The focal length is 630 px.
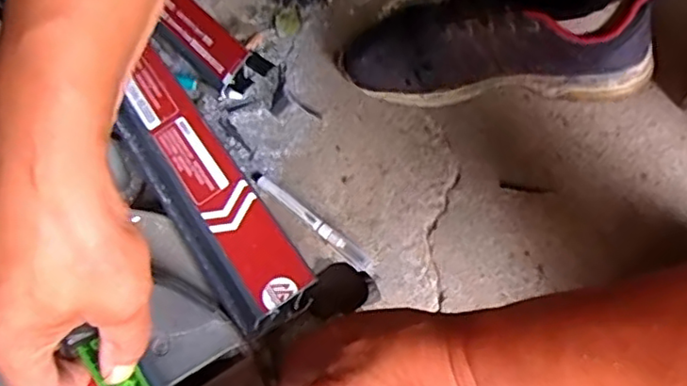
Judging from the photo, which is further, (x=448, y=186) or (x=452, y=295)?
(x=448, y=186)

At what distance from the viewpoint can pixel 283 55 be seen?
2.138 feet

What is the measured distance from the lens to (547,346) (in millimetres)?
253

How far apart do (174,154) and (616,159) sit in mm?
402

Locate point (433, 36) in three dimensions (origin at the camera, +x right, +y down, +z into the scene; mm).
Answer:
(83, -144, 589)

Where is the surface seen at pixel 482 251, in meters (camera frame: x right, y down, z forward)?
(0.118, 0.050, 0.536)

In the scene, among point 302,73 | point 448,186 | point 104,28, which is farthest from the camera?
point 302,73

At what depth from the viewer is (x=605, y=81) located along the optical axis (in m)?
0.61

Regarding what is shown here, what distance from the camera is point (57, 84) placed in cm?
23.1

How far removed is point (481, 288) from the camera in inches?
20.46

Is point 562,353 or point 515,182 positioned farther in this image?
point 515,182

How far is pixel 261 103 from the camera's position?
61.4 centimetres

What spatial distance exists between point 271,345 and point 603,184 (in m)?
0.35

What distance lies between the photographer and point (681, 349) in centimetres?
21.8

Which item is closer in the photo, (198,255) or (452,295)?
(198,255)

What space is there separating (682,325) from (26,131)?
0.810 feet

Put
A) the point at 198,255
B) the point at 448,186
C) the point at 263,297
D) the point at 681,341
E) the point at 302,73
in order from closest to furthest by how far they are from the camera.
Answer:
1. the point at 681,341
2. the point at 263,297
3. the point at 198,255
4. the point at 448,186
5. the point at 302,73

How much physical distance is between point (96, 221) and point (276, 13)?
469 mm

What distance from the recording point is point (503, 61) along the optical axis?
0.59 metres

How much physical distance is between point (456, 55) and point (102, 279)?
0.42m

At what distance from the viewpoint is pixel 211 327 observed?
37.4 centimetres

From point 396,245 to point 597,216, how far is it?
0.586 ft

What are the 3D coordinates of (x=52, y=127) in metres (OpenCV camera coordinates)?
(-0.111, -0.025, 0.234)
